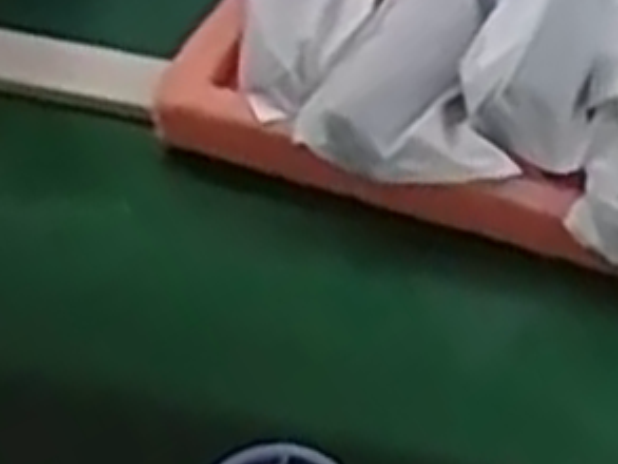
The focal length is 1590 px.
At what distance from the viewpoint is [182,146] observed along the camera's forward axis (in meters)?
0.777

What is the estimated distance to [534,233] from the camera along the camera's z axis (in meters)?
0.706

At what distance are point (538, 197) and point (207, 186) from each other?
165mm

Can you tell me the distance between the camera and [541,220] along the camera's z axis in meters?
0.703

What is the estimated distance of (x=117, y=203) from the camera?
784 mm

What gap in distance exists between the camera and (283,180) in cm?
73.9

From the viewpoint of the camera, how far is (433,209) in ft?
2.352

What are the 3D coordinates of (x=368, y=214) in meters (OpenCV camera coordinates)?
(0.028, -0.008, 0.739)

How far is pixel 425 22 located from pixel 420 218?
92 mm

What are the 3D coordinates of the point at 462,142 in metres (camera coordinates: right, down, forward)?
(0.069, -0.040, 0.714)

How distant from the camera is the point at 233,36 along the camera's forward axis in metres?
0.810

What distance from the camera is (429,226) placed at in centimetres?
72.2

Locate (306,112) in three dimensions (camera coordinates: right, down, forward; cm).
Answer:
(0.0, -5.2, 70.1)

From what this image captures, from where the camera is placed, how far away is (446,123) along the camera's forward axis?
72.8 cm
